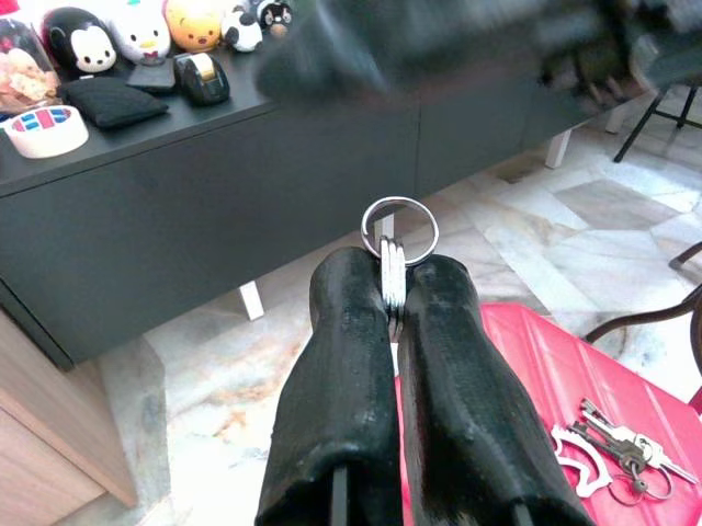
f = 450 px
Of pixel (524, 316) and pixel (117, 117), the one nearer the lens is pixel (524, 316).
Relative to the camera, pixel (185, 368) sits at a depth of 102.3 centimeters.
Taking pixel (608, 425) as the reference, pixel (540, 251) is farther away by 81.6 centimeters.
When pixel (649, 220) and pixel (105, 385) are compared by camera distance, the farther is pixel (649, 220).
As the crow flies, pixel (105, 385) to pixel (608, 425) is 99.2 centimeters.
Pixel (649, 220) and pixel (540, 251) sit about 37.1 centimeters from each other.
